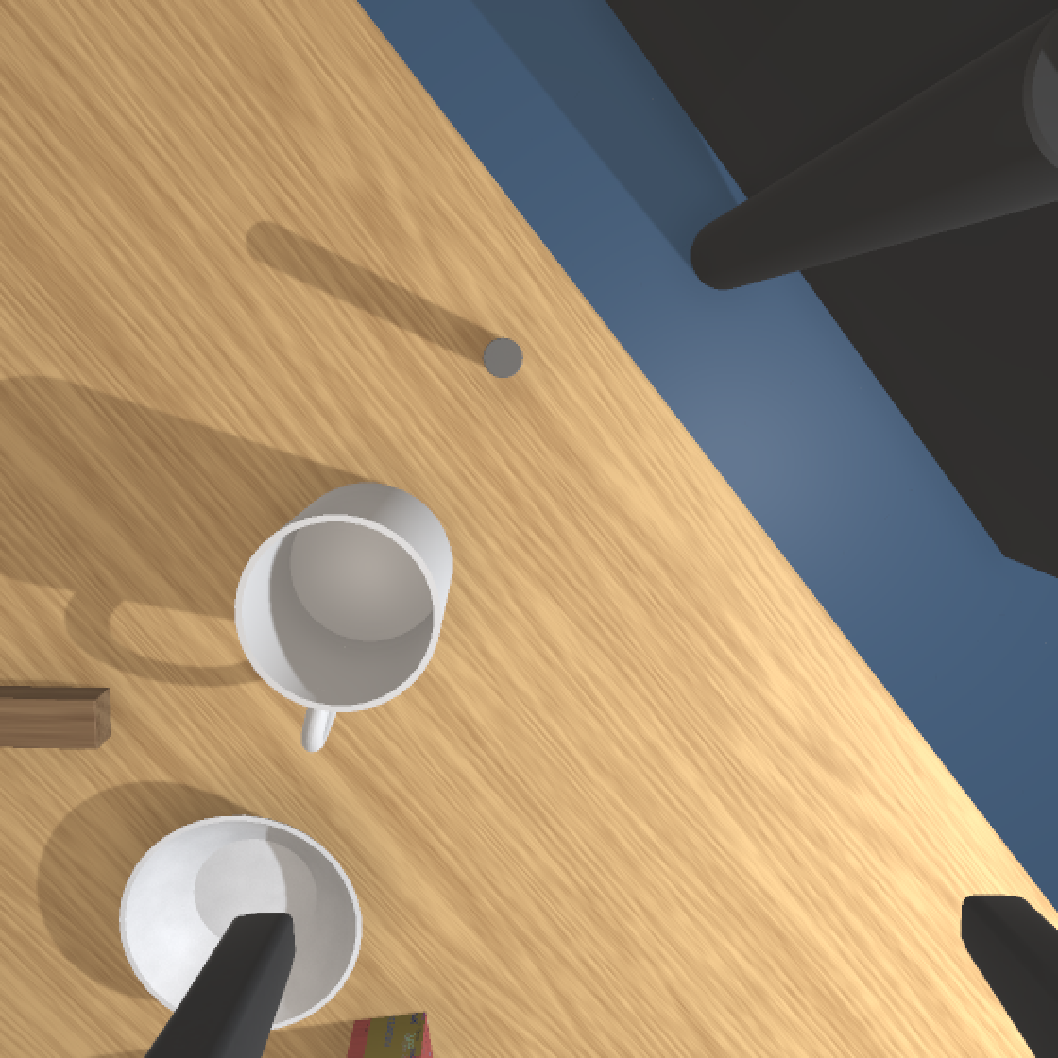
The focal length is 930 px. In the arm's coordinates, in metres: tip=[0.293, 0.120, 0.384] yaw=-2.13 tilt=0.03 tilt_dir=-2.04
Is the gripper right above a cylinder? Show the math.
Cylinder: pixel (503, 358)
Where the gripper would land: (530, 485)
Gap right in the picture: about -0.012 m
Gap up in the picture: about 0.067 m
Picture right, in the arm's axes = (cos(yaw), sin(yaw)) = (cos(-2.13), sin(-2.13)) = (-0.531, -0.848)
Picture up, in the arm's axes = (-sin(yaw), cos(yaw)) = (0.848, -0.531)
Move = gap right * picture right + gap up * picture up = -0.012 * (-0.531, -0.848) + 0.067 * (0.848, -0.531) = (0.063, -0.025) m
Goal = tip + move = (0.293, 0.120) + (0.063, -0.025) = (0.356, 0.095) m
Length of the move = sqrt(0.063^2 + (-0.025)^2) = 0.068 m
Lined up (within 0.02 m)? 0.068 >= 0.02, so no
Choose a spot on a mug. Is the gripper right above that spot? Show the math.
Mug: pixel (346, 601)
Where the gripper would land: (530, 485)
Gap right in the picture: about -0.099 m
Gap up in the picture: about -0.058 m
Picture right, in the arm's axes = (cos(yaw), sin(yaw)) = (cos(-2.13), sin(-2.13)) = (-0.531, -0.848)
Picture up, in the arm's axes = (-sin(yaw), cos(yaw)) = (0.848, -0.531)
Move = gap right * picture right + gap up * picture up = -0.099 * (-0.531, -0.848) + (-0.058) * (0.848, -0.531) = (0.003, 0.115) m
Goal = tip + move = (0.293, 0.120) + (0.003, 0.115) = (0.296, 0.235) m
Length of the move = sqrt(0.003^2 + 0.115^2) = 0.115 m
Lined up (within 0.02 m)? 0.115 >= 0.02, so no
